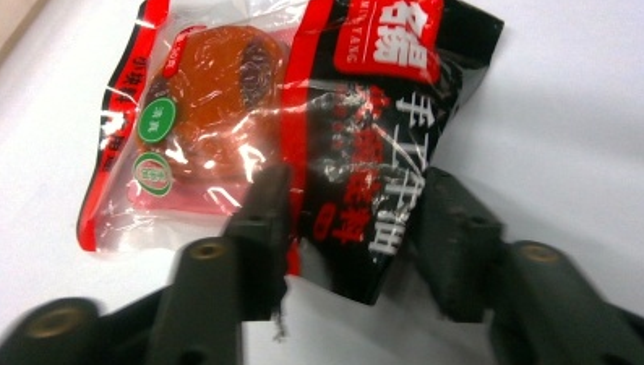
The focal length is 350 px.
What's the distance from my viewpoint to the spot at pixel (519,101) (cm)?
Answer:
Somewhere near 12.4 cm.
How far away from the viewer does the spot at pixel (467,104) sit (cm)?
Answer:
Estimated at 12.8 cm.
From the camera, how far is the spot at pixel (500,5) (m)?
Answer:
0.134 m.
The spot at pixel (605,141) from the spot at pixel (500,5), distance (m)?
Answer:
The distance is about 0.062 m.
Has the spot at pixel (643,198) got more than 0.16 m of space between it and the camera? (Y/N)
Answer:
N.
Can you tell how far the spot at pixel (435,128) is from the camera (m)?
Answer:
Close to 0.090 m.
